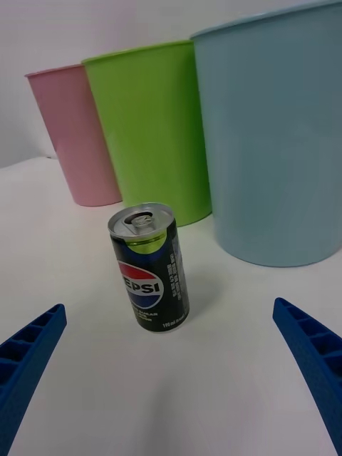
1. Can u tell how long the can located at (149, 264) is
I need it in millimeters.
112 millimetres
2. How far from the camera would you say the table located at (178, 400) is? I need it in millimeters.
196 millimetres
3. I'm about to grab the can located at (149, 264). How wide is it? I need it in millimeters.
50 millimetres
